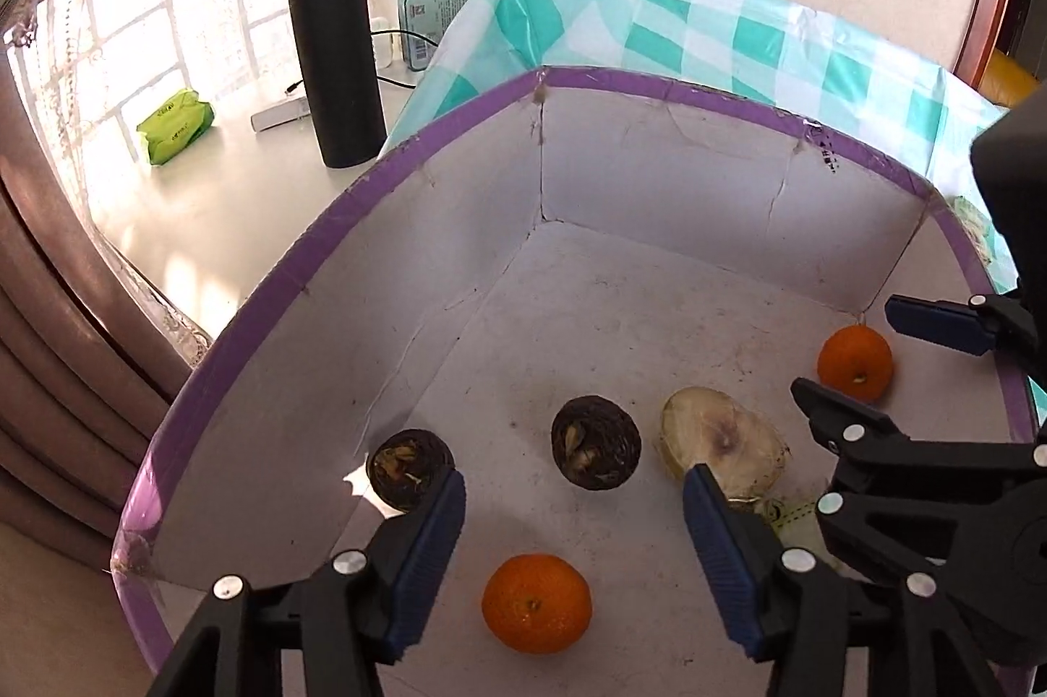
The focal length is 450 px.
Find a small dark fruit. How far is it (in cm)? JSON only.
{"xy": [596, 442], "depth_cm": 17.1}
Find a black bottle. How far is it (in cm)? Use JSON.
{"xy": [343, 57], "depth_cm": 25.4}
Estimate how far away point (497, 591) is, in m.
0.15
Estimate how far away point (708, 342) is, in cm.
25.0
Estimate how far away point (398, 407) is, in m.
0.21
